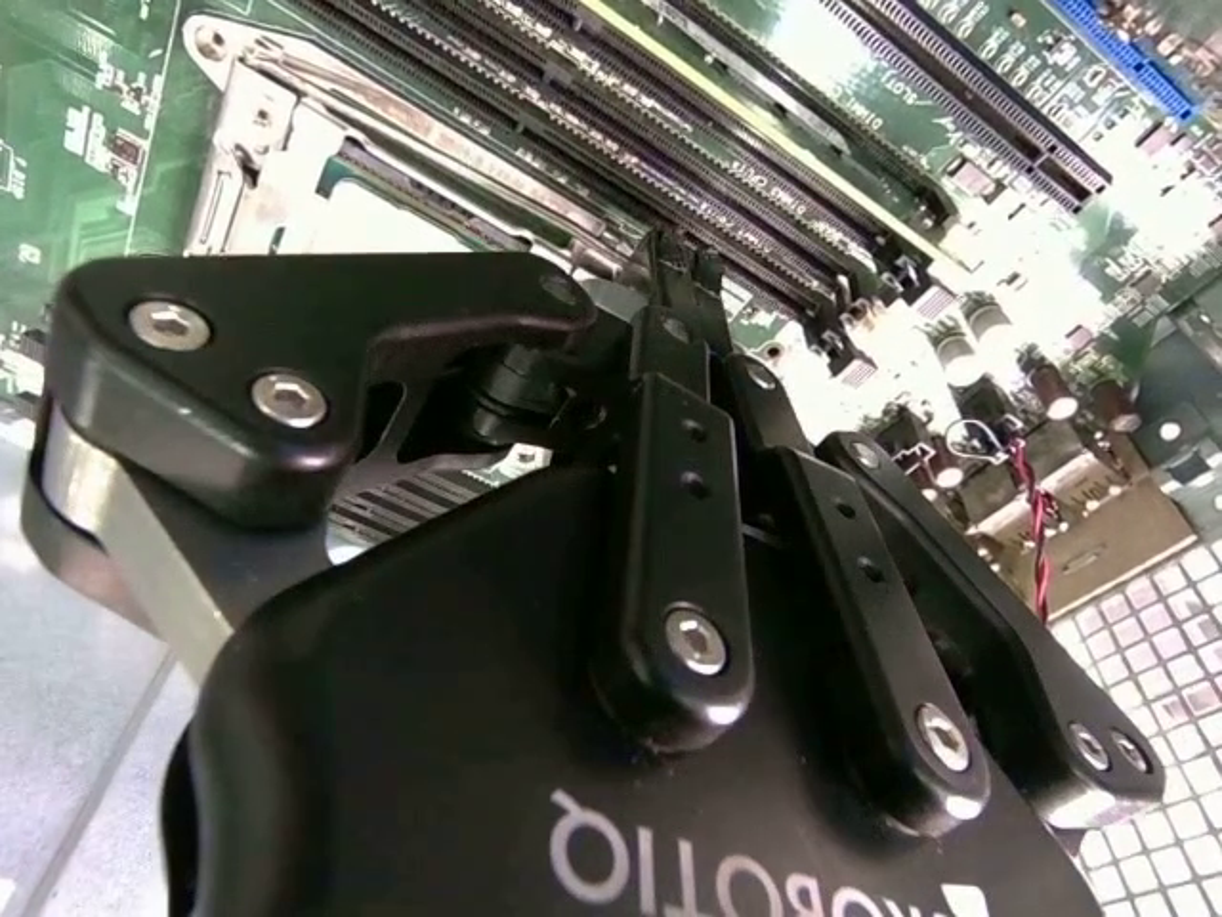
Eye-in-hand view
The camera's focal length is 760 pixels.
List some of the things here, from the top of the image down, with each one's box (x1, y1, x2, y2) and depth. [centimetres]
1. green computer motherboard: [0, 0, 1222, 436]; 14.1 cm
2. red and black wire: [1010, 437, 1056, 623]; 18.0 cm

